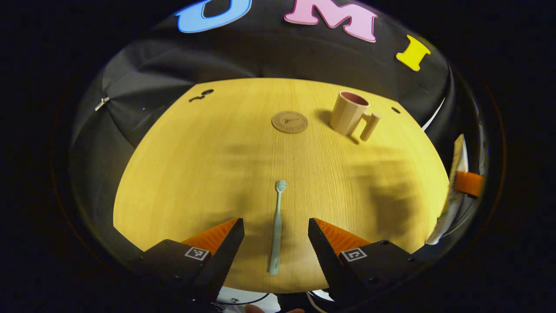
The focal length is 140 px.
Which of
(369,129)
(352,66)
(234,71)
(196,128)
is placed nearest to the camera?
(369,129)

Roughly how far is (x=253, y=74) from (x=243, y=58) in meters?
0.112

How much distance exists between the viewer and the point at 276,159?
0.262m

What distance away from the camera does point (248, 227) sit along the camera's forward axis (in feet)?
0.592

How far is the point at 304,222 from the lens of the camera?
0.609 feet

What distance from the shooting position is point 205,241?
0.084m

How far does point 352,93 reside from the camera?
0.921ft

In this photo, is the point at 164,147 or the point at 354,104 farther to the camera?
the point at 164,147

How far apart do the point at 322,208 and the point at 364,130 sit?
215mm

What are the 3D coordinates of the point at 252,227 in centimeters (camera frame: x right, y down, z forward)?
(-3.7, 11.4, 18.0)

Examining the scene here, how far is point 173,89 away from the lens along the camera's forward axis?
43.7 cm

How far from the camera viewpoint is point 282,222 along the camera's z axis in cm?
18.6

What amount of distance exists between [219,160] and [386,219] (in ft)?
1.180

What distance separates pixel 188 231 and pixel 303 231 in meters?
0.186

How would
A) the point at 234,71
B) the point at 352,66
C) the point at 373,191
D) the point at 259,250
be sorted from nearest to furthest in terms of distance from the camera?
the point at 259,250
the point at 373,191
the point at 352,66
the point at 234,71

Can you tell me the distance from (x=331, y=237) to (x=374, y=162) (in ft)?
0.839

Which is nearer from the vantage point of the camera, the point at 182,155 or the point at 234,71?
the point at 182,155

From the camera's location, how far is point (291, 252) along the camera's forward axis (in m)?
0.157

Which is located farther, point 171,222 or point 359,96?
point 359,96

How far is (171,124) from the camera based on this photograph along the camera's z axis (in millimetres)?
326

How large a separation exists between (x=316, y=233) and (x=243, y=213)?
0.120 metres

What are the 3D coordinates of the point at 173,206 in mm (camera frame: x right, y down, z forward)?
(-188, 97, 187)

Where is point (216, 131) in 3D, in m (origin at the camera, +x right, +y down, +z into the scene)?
(-0.146, -0.074, 0.307)
